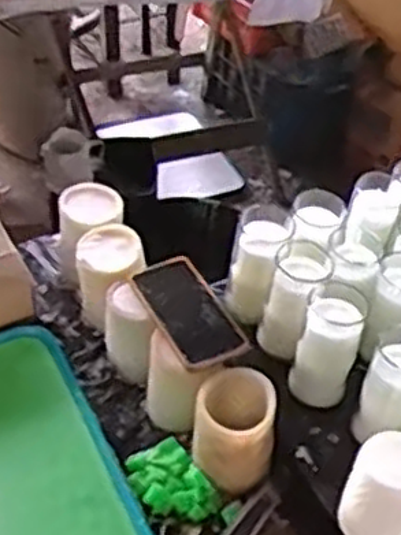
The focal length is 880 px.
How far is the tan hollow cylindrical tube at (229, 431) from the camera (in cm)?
93.8
